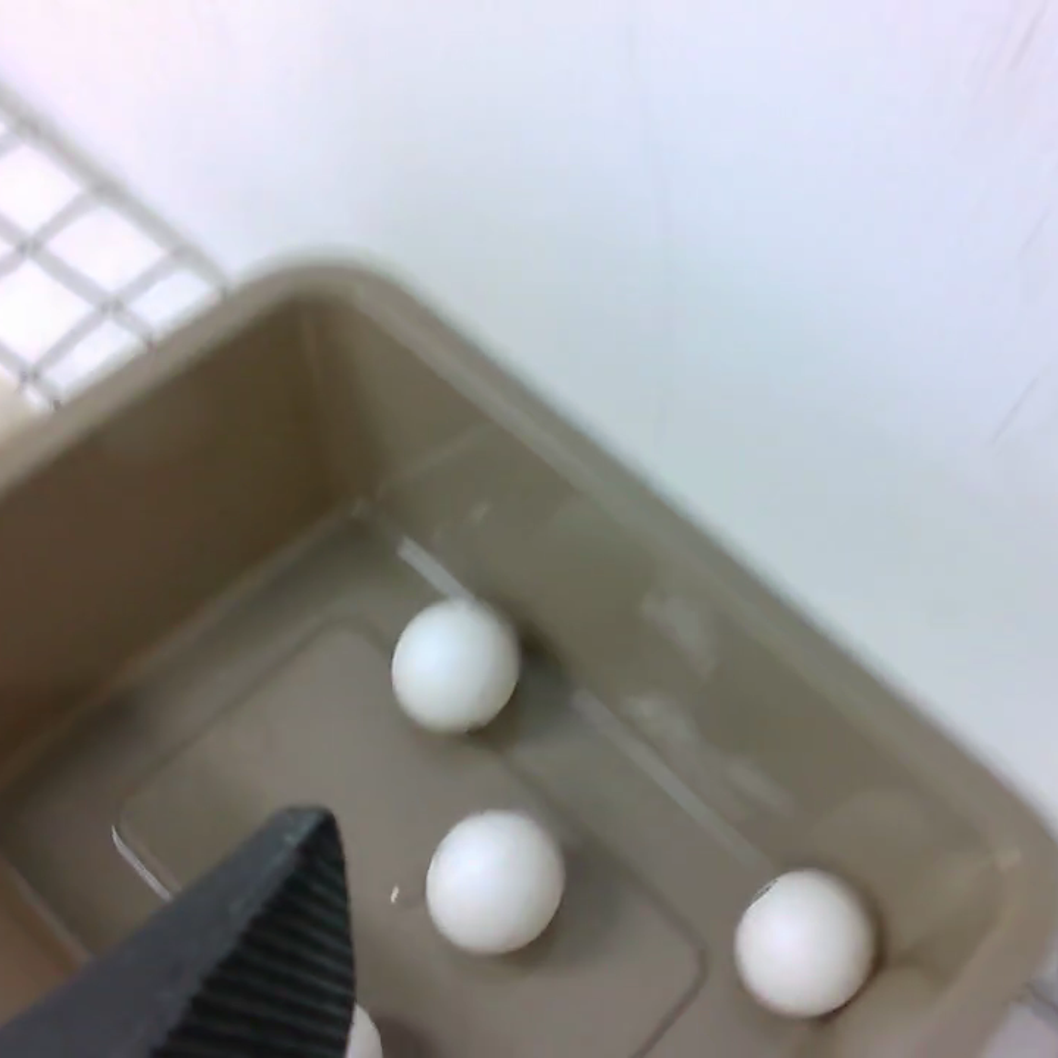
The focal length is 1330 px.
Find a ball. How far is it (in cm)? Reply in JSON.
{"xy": [498, 869], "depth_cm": 36.6}
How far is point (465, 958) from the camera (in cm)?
38.5
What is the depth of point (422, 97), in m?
0.358
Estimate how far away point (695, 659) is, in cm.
40.2
